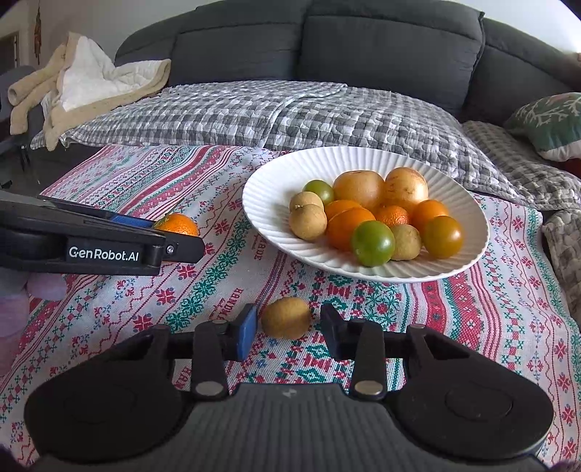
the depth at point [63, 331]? 14.0 cm
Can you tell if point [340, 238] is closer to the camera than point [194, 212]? Yes
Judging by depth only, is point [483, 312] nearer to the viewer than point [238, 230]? Yes
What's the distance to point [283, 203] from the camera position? 23.6 cm
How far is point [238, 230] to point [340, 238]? 9.5 cm
